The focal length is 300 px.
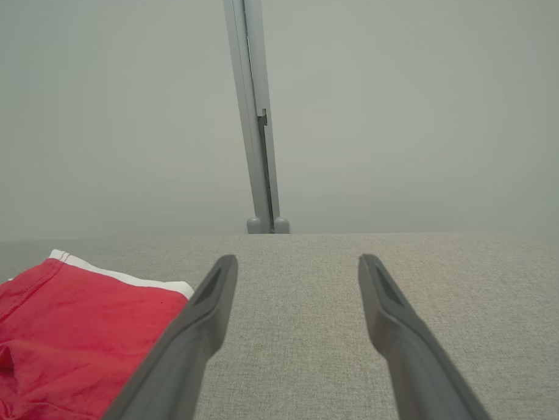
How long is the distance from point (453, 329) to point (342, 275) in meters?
0.124

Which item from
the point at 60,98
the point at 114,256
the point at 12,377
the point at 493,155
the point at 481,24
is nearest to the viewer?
the point at 12,377

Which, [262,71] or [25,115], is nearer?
[262,71]

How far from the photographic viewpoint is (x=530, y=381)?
207 millimetres

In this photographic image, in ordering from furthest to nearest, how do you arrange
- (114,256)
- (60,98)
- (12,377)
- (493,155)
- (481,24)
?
(60,98), (493,155), (481,24), (114,256), (12,377)

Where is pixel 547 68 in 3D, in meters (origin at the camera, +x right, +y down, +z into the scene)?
(0.509, -0.271, 0.556)

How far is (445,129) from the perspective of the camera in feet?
2.087

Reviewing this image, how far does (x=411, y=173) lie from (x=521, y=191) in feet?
0.836

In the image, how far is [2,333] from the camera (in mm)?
225

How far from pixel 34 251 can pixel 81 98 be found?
1.342 ft

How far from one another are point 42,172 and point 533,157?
1.195 meters

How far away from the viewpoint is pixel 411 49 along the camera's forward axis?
0.587 m

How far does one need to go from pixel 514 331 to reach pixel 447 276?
87 mm

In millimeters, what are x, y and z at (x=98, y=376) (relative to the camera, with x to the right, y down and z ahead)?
(-118, 108, 189)

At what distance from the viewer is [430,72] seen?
598 millimetres

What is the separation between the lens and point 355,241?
42.2cm

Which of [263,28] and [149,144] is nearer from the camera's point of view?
[263,28]

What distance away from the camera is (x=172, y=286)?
11.13 inches

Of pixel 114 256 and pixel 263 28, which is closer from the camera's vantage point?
pixel 114 256

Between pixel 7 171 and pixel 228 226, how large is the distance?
2.038ft

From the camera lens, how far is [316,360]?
0.238 metres

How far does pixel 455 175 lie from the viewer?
26.49 inches

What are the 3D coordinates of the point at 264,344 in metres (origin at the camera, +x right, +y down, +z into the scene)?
(-0.014, 0.119, 0.257)
